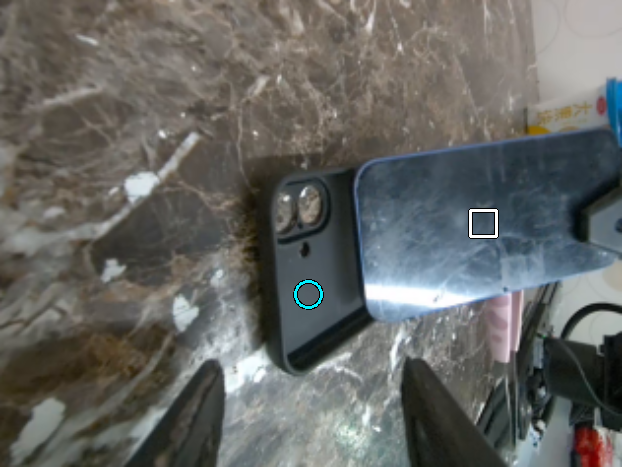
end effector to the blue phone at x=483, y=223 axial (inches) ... 2.8
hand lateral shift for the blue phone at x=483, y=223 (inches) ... right: 3.2
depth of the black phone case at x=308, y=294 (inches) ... 5.6
